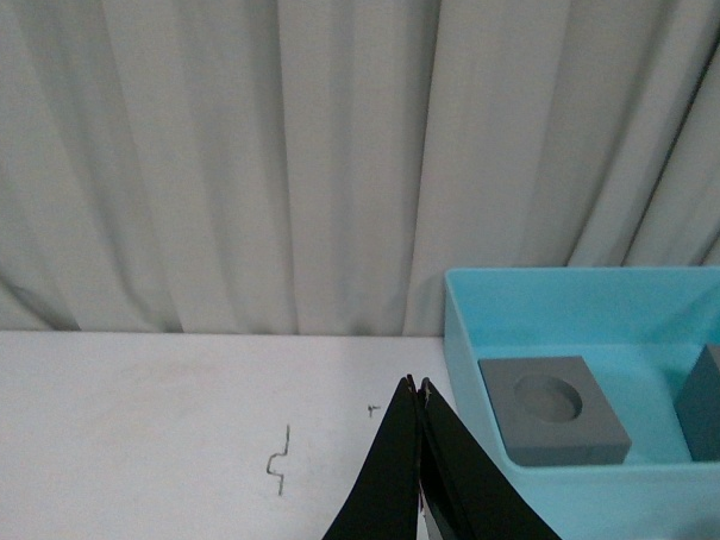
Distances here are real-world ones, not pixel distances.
1. Can you estimate how far point (326, 90) is from point (301, 305)? Tell me briefly.
Straight-line distance, point (301, 305) to point (326, 90): 0.225m.
2. Point (326, 90) and point (298, 233): which of them is farther from the lens? Use a full sentence.
Of point (326, 90) and point (298, 233), the camera is farther from point (298, 233).
3. the depth at point (520, 135)? Use a full sentence.
From the look of it, point (520, 135) is 0.391m from the camera.
4. How far away does point (301, 305) sit from the point where this was shot? Use a full sentence.
From the lens, point (301, 305) is about 0.507m away.
5. How much is the distance from point (63, 363) to point (298, 233)? Use a full sentence.
A string stretched from point (63, 363) to point (298, 233) would measure 0.295m.
6. What depth does the camera see point (55, 259) at? Use a full sentence.
The depth of point (55, 259) is 0.470m.
